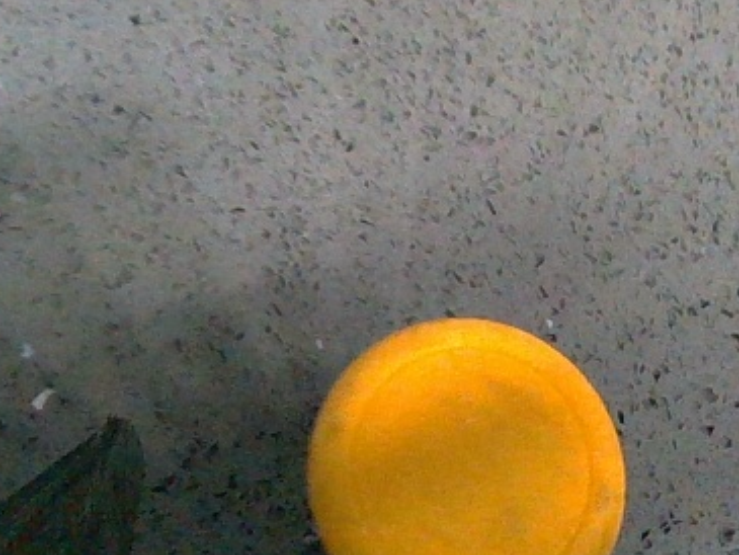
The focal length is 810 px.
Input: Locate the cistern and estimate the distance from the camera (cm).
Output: I can't spot any cistern.
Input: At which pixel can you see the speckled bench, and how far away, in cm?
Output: (351, 27), 21 centimeters
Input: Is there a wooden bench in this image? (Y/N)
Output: N.
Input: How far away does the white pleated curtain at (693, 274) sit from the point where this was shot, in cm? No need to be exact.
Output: I don't see a white pleated curtain.
